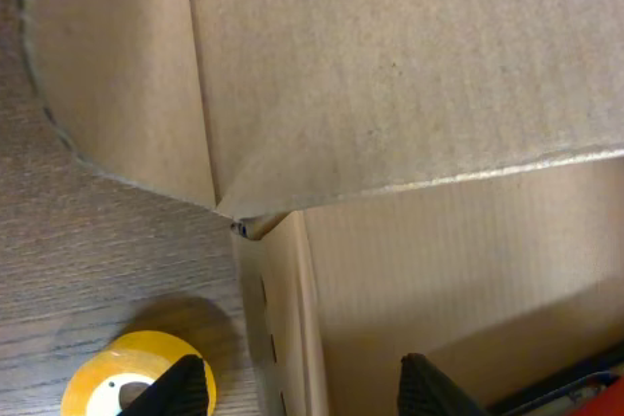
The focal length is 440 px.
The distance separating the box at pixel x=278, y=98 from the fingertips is 0.059 m.
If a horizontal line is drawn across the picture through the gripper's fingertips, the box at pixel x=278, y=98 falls above it.
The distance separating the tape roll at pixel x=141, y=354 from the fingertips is 0.090 m.
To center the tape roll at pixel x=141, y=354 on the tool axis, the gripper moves 0.060 m to the left and 0.042 m down.
